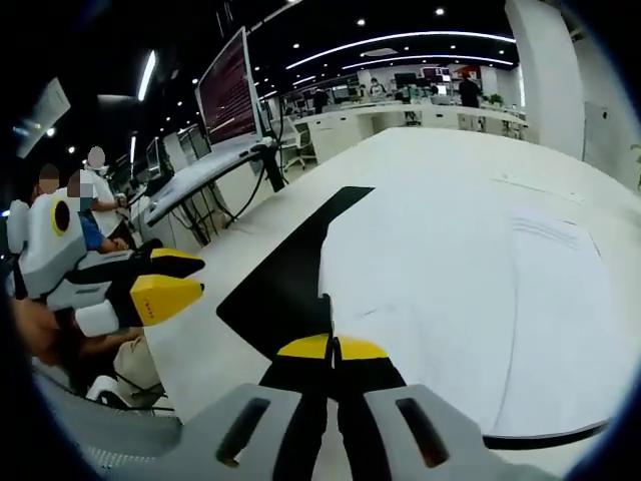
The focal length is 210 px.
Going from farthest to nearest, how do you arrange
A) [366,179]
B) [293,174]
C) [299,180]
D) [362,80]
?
1. [362,80]
2. [293,174]
3. [299,180]
4. [366,179]

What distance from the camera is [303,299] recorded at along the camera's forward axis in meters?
0.208

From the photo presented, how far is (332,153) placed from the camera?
8.376ft

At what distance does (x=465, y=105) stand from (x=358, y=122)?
2.680m

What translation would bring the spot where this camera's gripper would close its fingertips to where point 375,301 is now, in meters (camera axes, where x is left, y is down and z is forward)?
(-0.038, -0.012, 0.057)

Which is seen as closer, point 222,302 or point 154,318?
point 154,318

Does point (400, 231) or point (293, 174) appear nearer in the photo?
point (400, 231)

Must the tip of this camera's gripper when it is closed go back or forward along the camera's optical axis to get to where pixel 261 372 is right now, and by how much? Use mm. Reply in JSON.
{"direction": "forward", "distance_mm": 26}

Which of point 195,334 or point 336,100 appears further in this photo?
point 336,100

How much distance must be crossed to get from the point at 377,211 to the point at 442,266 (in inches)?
5.50

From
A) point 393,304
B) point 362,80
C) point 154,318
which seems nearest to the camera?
point 154,318

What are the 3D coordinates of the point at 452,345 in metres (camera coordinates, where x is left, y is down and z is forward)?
(-0.092, 0.074, 0.125)

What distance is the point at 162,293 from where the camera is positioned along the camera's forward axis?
92 mm

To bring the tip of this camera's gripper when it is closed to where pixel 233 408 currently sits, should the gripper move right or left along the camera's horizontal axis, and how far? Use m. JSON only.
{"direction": "left", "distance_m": 0.032}

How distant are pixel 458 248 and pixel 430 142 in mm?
537

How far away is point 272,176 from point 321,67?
5.822m

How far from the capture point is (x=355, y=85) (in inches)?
173.52

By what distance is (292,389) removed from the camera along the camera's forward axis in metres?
0.059

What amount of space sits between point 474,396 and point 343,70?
251.61 inches

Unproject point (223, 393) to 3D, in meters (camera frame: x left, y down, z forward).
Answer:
(0.093, 0.130, 0.136)

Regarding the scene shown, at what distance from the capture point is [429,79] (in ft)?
10.349

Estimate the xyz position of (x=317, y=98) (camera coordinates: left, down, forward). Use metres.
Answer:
(0.249, -3.393, 4.025)

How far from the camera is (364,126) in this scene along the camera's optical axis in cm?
228.9

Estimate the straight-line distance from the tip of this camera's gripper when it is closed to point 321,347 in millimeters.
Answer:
34

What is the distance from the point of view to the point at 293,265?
0.254 meters

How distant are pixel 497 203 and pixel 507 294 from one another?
0.173 m

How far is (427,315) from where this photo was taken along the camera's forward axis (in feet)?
0.506
